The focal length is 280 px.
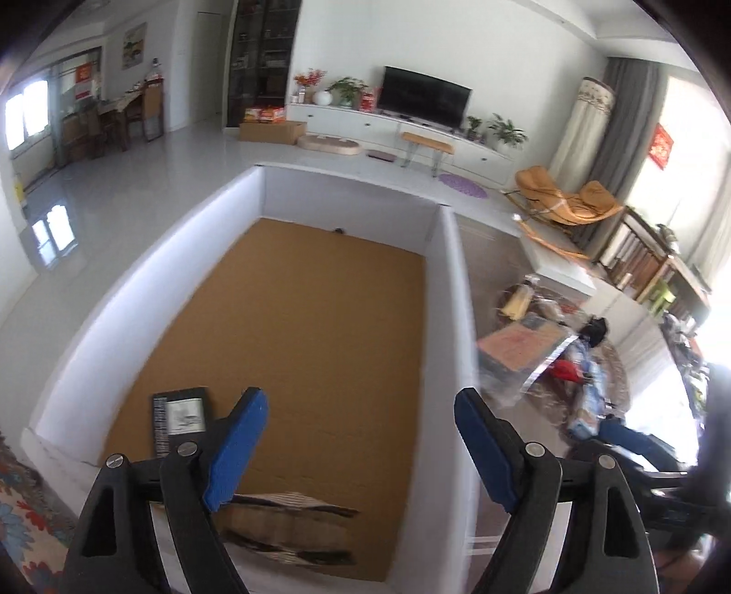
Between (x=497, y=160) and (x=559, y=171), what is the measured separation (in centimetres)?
67.5

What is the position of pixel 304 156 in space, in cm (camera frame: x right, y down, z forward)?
(-45.8, -139.6, 212.9)

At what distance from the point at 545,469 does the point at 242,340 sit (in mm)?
287

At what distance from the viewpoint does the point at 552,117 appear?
1797 mm

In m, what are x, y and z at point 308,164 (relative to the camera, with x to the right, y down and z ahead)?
(-0.396, -1.233, 2.005)

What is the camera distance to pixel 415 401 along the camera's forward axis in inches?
10.77

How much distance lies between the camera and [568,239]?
207.4cm

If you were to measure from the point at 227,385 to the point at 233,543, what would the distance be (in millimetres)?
149

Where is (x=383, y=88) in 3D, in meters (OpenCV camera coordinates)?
(0.246, -2.251, 2.078)

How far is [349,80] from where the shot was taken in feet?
6.798

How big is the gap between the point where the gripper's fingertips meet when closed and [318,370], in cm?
15.5

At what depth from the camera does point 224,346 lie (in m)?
0.274

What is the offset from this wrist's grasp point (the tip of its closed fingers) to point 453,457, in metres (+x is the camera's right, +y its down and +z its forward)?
(0.062, 0.055, 0.029)

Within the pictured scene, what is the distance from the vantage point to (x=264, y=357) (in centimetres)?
27.6

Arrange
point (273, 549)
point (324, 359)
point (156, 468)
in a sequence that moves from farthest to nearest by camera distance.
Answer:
point (324, 359) > point (273, 549) > point (156, 468)

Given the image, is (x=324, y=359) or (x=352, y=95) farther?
(x=352, y=95)

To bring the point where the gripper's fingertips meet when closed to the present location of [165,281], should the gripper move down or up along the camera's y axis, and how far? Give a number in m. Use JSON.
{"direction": "up", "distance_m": 0.074}

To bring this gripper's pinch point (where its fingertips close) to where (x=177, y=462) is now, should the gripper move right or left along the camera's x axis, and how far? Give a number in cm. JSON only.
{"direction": "left", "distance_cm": 5.2}

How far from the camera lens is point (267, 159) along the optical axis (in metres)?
2.009

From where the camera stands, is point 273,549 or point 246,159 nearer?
point 273,549

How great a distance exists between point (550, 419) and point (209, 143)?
3.355 meters

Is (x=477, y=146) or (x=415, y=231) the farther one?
(x=477, y=146)

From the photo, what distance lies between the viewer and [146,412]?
0.203 meters

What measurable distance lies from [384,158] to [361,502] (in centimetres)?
270.0

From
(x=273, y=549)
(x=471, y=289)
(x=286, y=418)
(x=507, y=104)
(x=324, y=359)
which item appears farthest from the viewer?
(x=507, y=104)

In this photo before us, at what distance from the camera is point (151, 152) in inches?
82.98

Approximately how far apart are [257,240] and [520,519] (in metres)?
0.439
